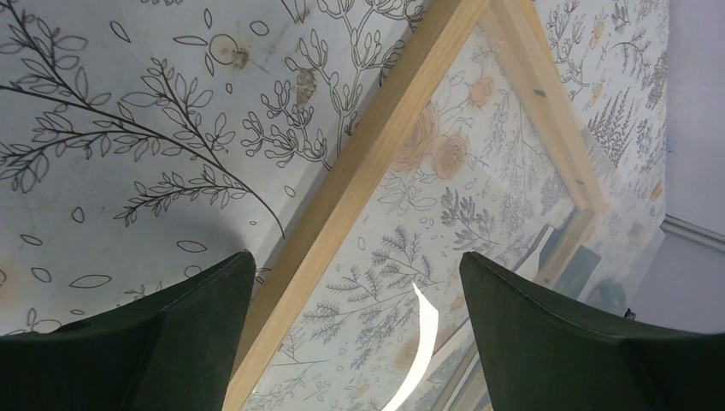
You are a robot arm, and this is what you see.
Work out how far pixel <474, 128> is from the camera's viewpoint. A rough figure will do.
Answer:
8 in
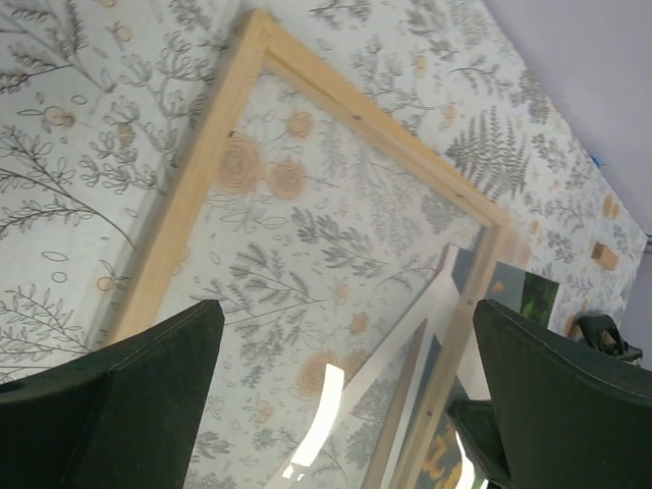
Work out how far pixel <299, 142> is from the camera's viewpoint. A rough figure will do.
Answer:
12 in
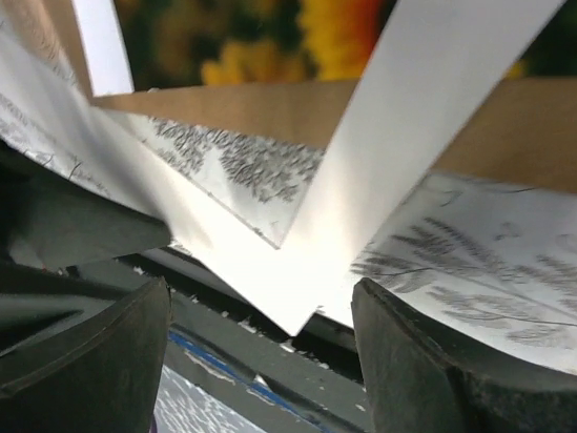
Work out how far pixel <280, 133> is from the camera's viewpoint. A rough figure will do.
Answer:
5 in
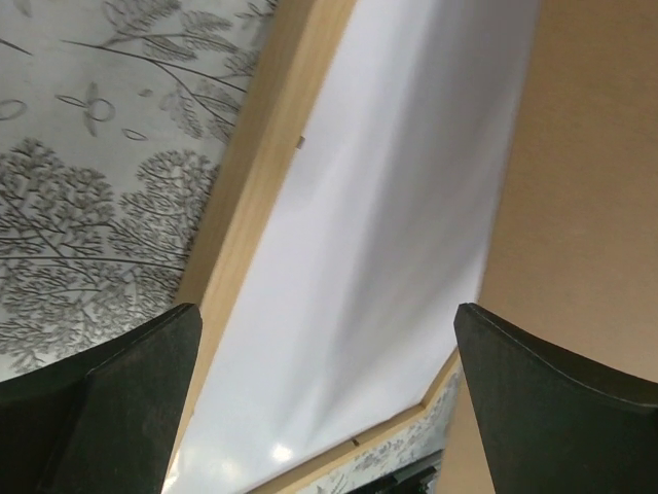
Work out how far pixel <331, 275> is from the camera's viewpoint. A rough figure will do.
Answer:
8 in
